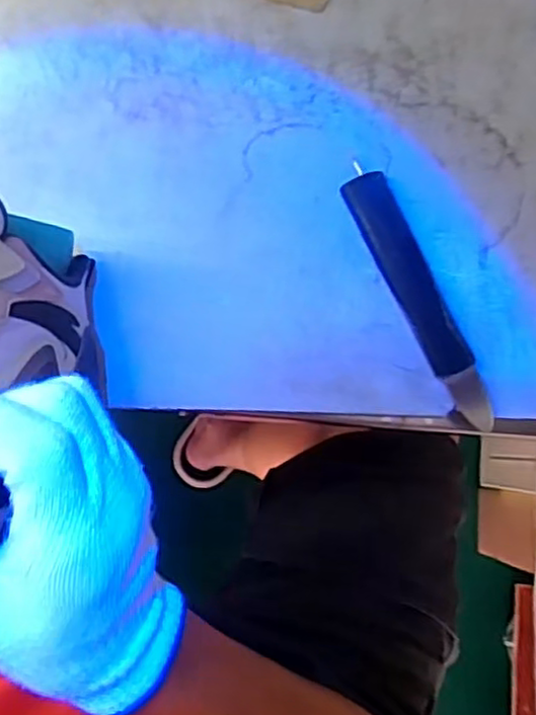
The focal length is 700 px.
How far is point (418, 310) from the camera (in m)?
0.416
